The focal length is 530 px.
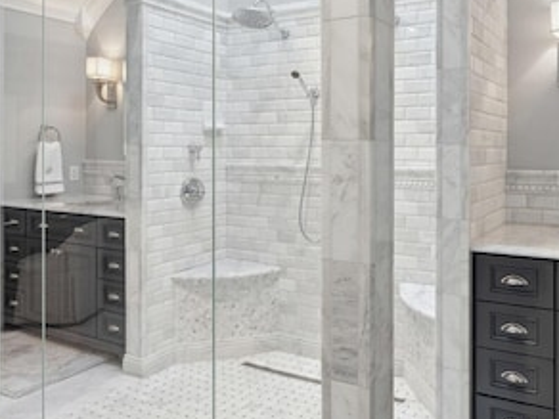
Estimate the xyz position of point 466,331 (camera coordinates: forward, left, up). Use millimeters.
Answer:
(2311, -833, -540)

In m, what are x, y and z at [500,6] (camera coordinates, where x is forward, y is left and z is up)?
(2.60, -1.19, 1.09)

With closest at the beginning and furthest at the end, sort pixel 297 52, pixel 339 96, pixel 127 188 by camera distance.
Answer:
pixel 339 96
pixel 297 52
pixel 127 188

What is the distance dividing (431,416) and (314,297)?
1.39 metres

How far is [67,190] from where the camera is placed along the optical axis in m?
2.56

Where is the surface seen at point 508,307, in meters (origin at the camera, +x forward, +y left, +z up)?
(2.21, -0.99, -0.42)

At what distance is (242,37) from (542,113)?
177cm

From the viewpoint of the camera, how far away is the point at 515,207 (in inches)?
112

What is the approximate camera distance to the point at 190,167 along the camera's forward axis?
2.10 m

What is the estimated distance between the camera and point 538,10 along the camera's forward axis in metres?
2.63

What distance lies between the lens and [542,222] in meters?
2.77

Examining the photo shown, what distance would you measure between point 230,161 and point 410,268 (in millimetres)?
1559

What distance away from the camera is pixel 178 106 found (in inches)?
82.6

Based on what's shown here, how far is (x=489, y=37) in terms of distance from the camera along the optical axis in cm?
246

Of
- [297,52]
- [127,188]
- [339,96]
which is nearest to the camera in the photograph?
[339,96]

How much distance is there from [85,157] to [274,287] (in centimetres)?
103

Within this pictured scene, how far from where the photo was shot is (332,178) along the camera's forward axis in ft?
4.79

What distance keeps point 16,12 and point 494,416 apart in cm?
282

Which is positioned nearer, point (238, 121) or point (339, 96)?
point (339, 96)

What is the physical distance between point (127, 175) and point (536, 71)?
2144mm

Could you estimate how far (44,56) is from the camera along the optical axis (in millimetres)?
2559

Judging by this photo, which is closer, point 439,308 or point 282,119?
point 282,119

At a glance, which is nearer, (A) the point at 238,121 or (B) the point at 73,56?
(A) the point at 238,121
